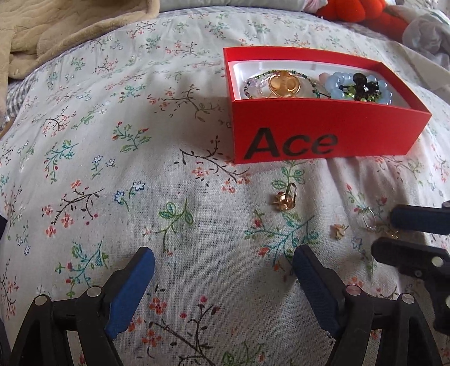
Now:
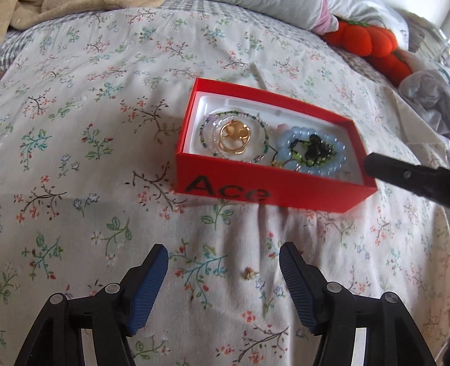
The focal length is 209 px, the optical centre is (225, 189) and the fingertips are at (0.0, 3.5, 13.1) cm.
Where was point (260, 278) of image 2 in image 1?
[355, 237]
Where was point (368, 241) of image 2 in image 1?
[436, 179]
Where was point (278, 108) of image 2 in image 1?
[312, 62]
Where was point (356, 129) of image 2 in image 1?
[387, 68]
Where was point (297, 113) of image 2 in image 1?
[331, 64]
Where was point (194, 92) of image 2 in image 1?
[226, 62]
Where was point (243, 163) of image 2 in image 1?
[306, 99]
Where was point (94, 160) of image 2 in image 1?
[131, 151]
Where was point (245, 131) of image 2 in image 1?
[292, 79]
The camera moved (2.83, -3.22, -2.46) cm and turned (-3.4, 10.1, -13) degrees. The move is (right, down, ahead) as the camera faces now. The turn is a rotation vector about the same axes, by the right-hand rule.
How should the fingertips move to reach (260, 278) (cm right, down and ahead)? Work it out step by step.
Match in image 1: (355, 237)
Lens distortion: too large to triangulate
Depth by eye: about 15.9 cm
Right of the camera: about 2.9 cm
Down from the camera: about 7.3 cm
Offset = (right, down, depth) - fingertips = (2.9, 7.3, 15.9) - (0.0, 3.5, 13.1) = (2.9, 3.8, 2.8) cm
Between the fingers? no
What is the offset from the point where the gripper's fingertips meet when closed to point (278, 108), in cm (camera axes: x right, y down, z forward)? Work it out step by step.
Match in image 1: (312, 62)
Lens distortion: too large to triangulate
Depth by eye: about 19.5 cm
Right of the camera: about 5.4 cm
Down from the camera: about -8.2 cm
Offset = (right, down, depth) - fingertips = (5.4, -8.2, 19.5) - (0.0, 3.5, 13.1) = (5.4, -11.7, 6.4) cm
Between the fingers? no
